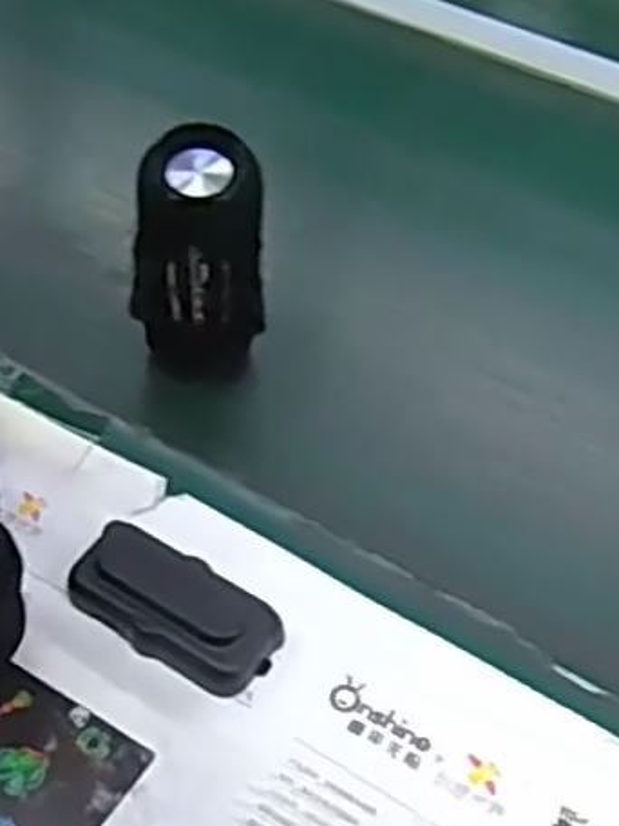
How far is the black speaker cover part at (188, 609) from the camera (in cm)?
54.7
